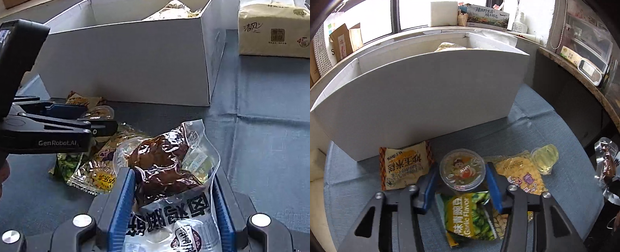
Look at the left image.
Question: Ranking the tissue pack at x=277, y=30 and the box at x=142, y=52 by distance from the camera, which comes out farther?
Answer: The tissue pack.

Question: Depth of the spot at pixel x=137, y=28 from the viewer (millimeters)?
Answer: Approx. 263 mm.

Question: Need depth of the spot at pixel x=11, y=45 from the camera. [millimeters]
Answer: Approx. 150 mm.

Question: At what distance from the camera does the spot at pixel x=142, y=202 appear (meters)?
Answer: Approx. 0.116 m.

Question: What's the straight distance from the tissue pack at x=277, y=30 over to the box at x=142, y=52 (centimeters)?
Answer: Approx. 22.6 cm.

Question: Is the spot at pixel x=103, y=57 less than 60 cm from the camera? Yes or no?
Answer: Yes.

